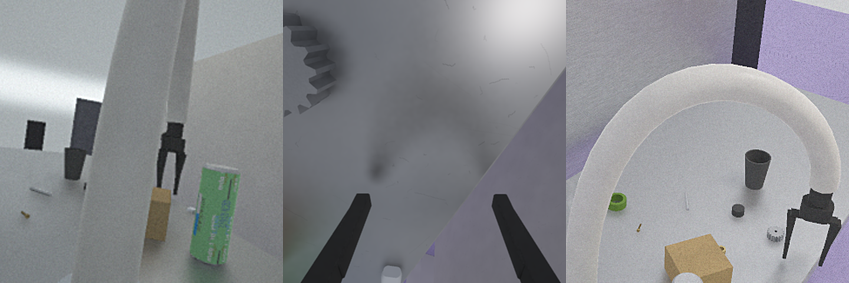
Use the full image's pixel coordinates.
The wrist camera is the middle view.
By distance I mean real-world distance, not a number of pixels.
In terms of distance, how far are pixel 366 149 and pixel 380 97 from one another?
32 mm

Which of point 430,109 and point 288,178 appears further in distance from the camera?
point 288,178

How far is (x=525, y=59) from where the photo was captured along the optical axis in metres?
0.079

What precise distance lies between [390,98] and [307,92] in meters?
0.033

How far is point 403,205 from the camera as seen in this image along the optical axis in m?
0.129

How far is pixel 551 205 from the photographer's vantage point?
44.0 cm

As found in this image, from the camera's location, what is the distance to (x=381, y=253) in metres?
0.161

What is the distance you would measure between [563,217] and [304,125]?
1.624 ft

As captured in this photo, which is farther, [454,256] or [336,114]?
[454,256]

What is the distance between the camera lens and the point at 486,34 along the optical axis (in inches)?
2.99

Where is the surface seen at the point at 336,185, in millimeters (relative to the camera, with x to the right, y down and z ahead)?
(-56, 28, 125)

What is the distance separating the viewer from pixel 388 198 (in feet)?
0.417

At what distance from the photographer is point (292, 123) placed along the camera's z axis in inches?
4.09

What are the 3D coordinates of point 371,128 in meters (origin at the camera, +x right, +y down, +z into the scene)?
(-0.027, -0.007, 0.102)

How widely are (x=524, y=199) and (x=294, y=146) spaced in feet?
1.864

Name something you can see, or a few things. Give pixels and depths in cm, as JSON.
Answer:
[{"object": "USB stick", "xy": [391, 275], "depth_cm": 16.2}]

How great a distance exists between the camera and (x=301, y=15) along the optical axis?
7.9 cm
